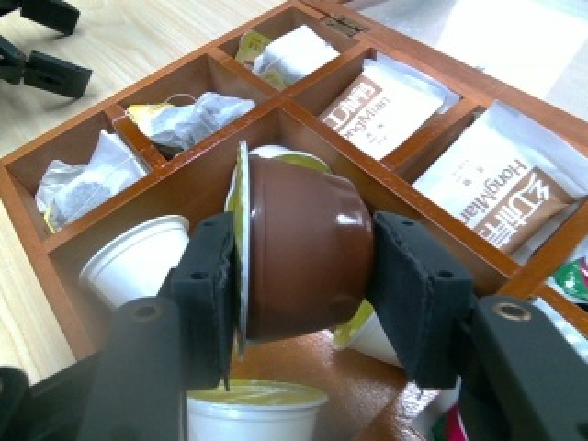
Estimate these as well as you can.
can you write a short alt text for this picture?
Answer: a black gripper holds a brown pod above a wooden box with compartments of tea bags, packets and white pods.
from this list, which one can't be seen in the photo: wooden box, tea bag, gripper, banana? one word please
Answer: banana
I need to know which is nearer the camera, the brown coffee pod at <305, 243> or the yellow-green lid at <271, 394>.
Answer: The brown coffee pod
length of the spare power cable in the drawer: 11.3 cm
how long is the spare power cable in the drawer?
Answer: the spare power cable in the drawer is 11.3 cm long.
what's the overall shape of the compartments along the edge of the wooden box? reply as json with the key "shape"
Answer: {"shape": "rectangular"}
